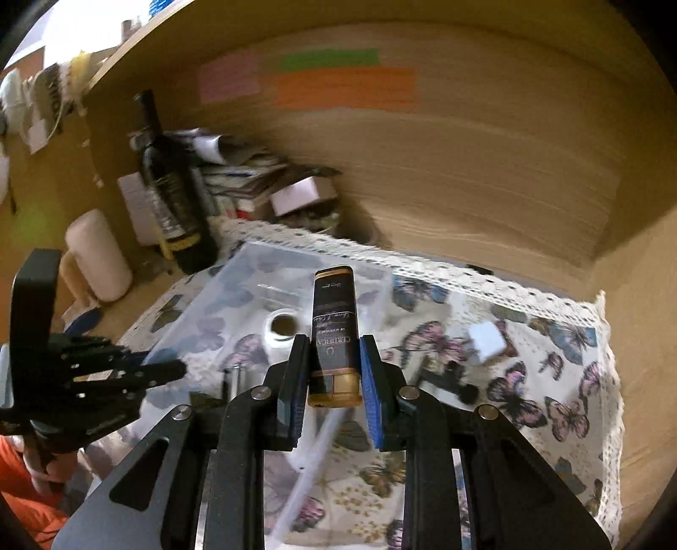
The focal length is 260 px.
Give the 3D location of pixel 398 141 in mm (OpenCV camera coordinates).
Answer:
(90, -187, 307)

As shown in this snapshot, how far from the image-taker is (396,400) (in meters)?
0.08

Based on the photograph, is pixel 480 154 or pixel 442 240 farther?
pixel 442 240

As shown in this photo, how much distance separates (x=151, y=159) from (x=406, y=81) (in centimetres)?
34.5

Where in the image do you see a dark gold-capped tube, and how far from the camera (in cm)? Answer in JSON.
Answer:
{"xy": [334, 330], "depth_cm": 12.0}

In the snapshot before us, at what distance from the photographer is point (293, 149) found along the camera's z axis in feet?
1.24

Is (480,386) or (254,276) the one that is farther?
(254,276)

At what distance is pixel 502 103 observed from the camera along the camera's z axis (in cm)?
20.9

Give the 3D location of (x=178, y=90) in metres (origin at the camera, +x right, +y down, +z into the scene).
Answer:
(-0.313, -0.391, 0.360)

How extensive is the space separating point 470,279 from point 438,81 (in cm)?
25.4

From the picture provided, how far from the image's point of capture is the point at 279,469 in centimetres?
17.2

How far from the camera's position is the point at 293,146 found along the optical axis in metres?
0.37

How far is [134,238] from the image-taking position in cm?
39.4

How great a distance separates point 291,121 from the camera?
1.134 ft

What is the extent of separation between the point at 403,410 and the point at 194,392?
230 mm

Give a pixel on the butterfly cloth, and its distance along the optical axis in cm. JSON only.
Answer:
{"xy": [529, 381], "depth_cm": 20.3}

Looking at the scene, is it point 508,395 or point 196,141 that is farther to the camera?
point 196,141

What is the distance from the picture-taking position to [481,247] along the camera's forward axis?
346 millimetres

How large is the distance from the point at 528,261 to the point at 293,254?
346 millimetres
